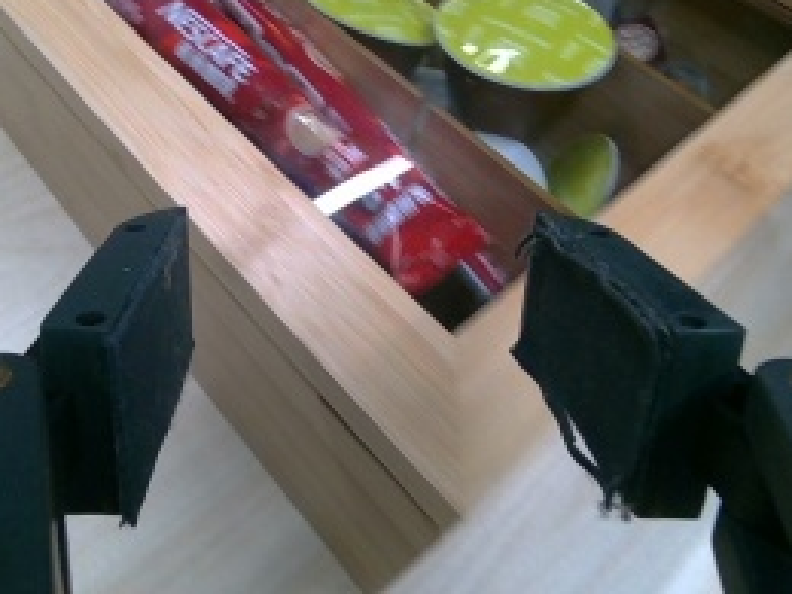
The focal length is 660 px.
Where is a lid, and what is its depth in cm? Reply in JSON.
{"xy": [525, 38], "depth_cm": 19.5}
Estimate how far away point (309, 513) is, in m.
0.18
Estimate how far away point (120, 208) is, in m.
0.18
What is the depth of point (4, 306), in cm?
21.7
